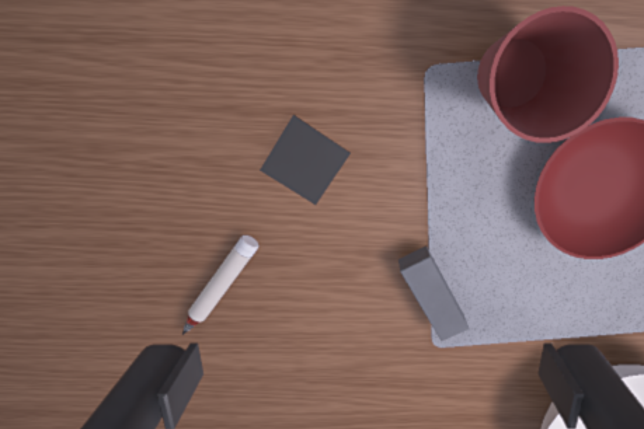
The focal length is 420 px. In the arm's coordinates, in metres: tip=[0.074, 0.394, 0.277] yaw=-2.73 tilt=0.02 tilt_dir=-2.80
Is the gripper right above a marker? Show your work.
Marker: pixel (220, 281)
Spot straight below the gripper: (364, 148)
Error right in the image ~ -0.136 m
Error up in the image ~ -0.121 m
Image right, in the arm's axes = (cos(yaw), sin(yaw)) = (cos(-2.73), sin(-2.73)) = (-0.916, -0.400)
Image up, in the arm's axes = (-sin(yaw), cos(yaw)) = (0.400, -0.916)
Move = error right * image right + error up * image up = -0.136 * (-0.916, -0.400) + (-0.121) * (0.400, -0.916) = (0.076, 0.165) m
Goal = tip + move = (0.074, 0.394) + (0.076, 0.165) = (0.150, 0.559) m
Distance to move = sqrt(0.076**2 + 0.165**2) = 0.182 m
Lined up (within 0.02 m)? 0.182 >= 0.02, so no
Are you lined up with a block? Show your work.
Block: pixel (432, 293)
Spot straight below the gripper: (364, 148)
Error right in the image ~ 0.062 m
Error up in the image ~ -0.130 m
Image right, in the arm's axes = (cos(yaw), sin(yaw)) = (cos(-2.73), sin(-2.73)) = (-0.916, -0.400)
Image up, in the arm's axes = (-sin(yaw), cos(yaw)) = (0.400, -0.916)
Move = error right * image right + error up * image up = 0.062 * (-0.916, -0.400) + (-0.130) * (0.400, -0.916) = (-0.109, 0.094) m
Goal = tip + move = (0.074, 0.394) + (-0.109, 0.094) = (-0.035, 0.488) m
Distance to move = sqrt((-0.109)**2 + 0.094**2) = 0.144 m
Lined up (within 0.02 m)? 0.144 >= 0.02, so no
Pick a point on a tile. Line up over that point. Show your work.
Tile: pixel (305, 160)
Spot straight below the gripper: (364, 148)
Error right in the image ~ -0.052 m
Error up in the image ~ -0.010 m
Image right, in the arm's axes = (cos(yaw), sin(yaw)) = (cos(-2.73), sin(-2.73)) = (-0.916, -0.400)
Image up, in the arm's axes = (-sin(yaw), cos(yaw)) = (0.400, -0.916)
Move = error right * image right + error up * image up = -0.052 * (-0.916, -0.400) + (-0.010) * (0.400, -0.916) = (0.044, 0.030) m
Goal = tip + move = (0.074, 0.394) + (0.044, 0.030) = (0.118, 0.424) m
Distance to move = sqrt(0.044**2 + 0.030**2) = 0.053 m
Lined up before the move (within 0.02 m)? 0.053 >= 0.02, so no
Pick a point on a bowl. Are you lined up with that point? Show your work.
Bowl: pixel (609, 188)
Spot straight below the gripper: (364, 148)
Error right in the image ~ 0.221 m
Error up in the image ~ -0.035 m
Image right, in the arm's axes = (cos(yaw), sin(yaw)) = (cos(-2.73), sin(-2.73)) = (-0.916, -0.400)
Image up, in the arm's axes = (-sin(yaw), cos(yaw)) = (0.400, -0.916)
Move = error right * image right + error up * image up = 0.221 * (-0.916, -0.400) + (-0.035) * (0.400, -0.916) = (-0.216, -0.056) m
Goal = tip + move = (0.074, 0.394) + (-0.216, -0.056) = (-0.142, 0.338) m
Distance to move = sqrt((-0.216)**2 + (-0.056)**2) = 0.223 m
Lined up (within 0.02 m)? 0.223 >= 0.02, so no
